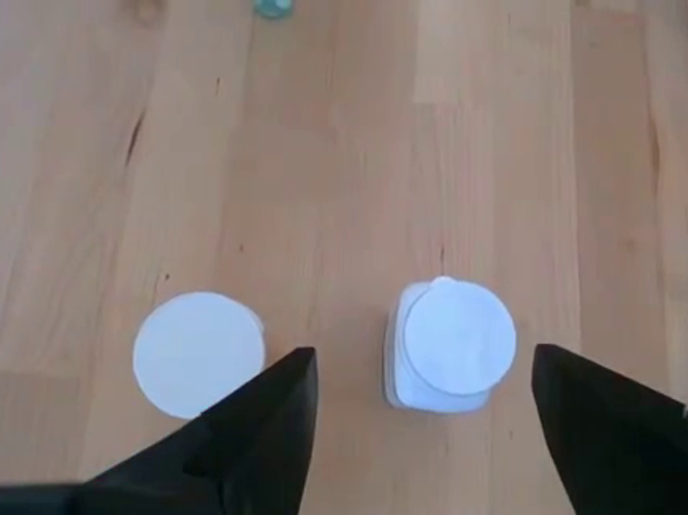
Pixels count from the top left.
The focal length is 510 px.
Reading this photo left to right like a line of text, which comes first, the white bottle at x=451, y=349 or the white cap at x=197, y=355?
A) the white cap B) the white bottle
A)
Moving the white bottle at x=451, y=349 away from the photo's centre by pulling: which side is the puller on, right or left?
A) left B) right
B)
